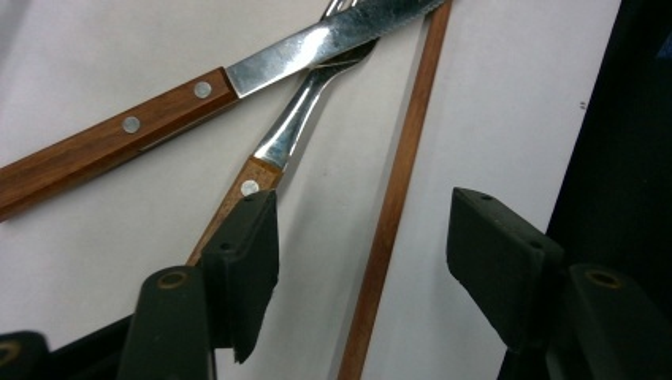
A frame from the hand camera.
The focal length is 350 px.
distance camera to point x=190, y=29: 13 centimetres
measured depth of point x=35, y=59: 13 centimetres
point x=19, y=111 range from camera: 13 centimetres
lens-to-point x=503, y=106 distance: 14 centimetres
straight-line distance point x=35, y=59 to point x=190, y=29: 6 centimetres
